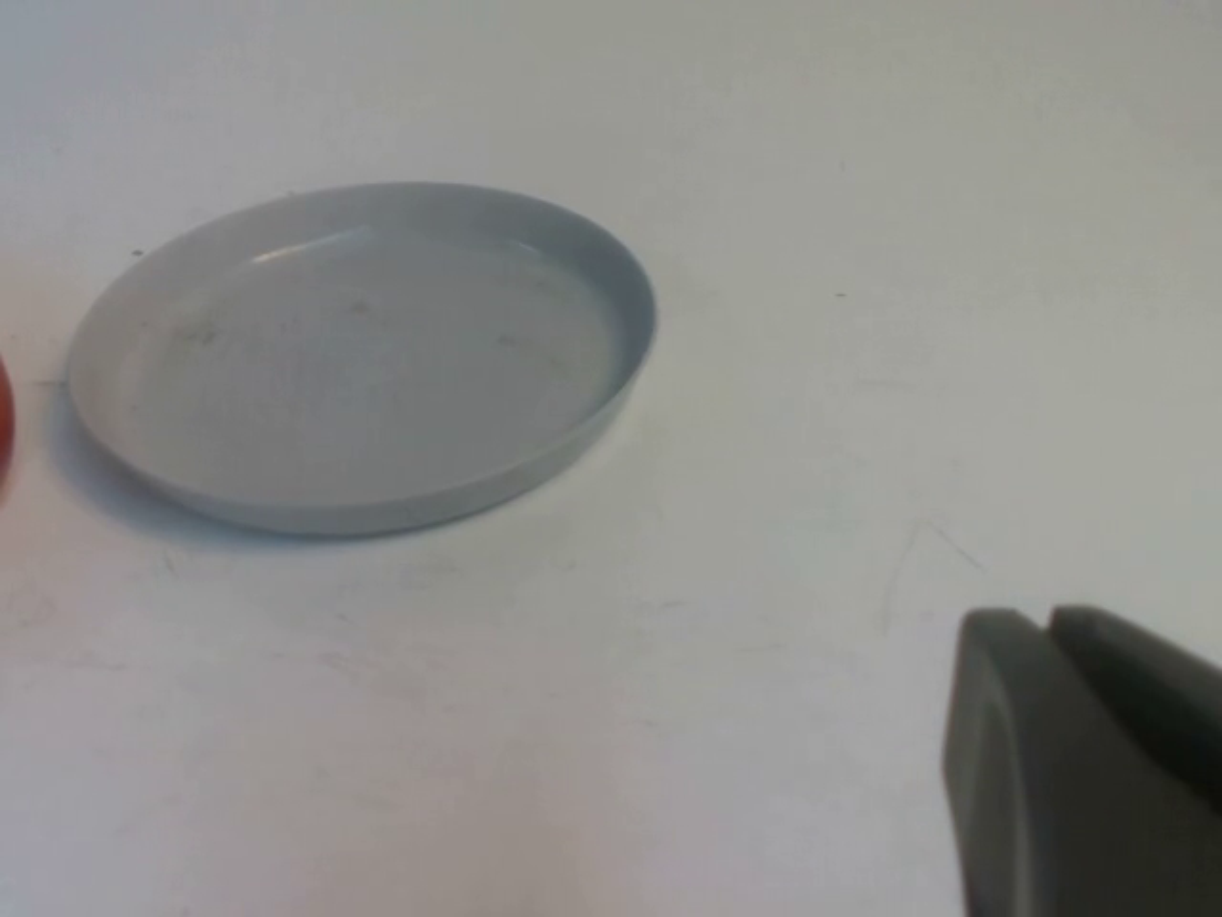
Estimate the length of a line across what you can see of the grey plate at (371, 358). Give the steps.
True size ≈ 18.8 cm
Opposite edges: (70, 398), (653, 321)
Apparent size = sqrt((653 - 70)^2 + (398 - 321)^2) = 588 px
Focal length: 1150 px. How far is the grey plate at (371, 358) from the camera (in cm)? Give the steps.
Distance = focal length * true size / apparent size = 1150 * 18.8 / 588 = 36.8 cm
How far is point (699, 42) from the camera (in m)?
0.60
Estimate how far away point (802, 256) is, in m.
0.45
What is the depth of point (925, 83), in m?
0.57
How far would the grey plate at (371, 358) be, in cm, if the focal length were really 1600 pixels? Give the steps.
Distance = focal length * true size / apparent size = 1600 * 18.8 / 588 = 51.2 cm
